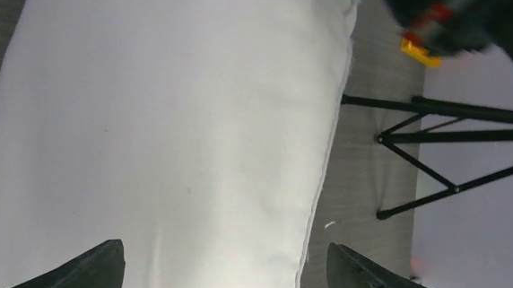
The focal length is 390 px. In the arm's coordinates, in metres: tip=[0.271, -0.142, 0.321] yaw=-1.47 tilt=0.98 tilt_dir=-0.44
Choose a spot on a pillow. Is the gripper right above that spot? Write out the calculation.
Pillow: at (163, 144)
Spot straight below the gripper: (152, 226)
Gap right in the picture ≈ 0.007 m
Gap up in the picture ≈ 0.042 m
Picture right, in the arm's axes = (cos(yaw), sin(yaw)) = (cos(-1.47), sin(-1.47)) = (0.101, -0.995)
Picture up, in the arm's axes = (-sin(yaw), cos(yaw)) = (0.995, 0.101)
Move = gap right · picture right + gap up · picture up = 0.007 · (0.101, -0.995) + 0.042 · (0.995, 0.101) = (0.042, -0.003) m
Target = tip + move = (0.271, -0.142) + (0.042, -0.003) = (0.313, -0.145) m
Length of the move = √(0.042² + (-0.003)²) = 0.042 m
Lined up (within 0.02 m)? 0.042 ≥ 0.02, so no
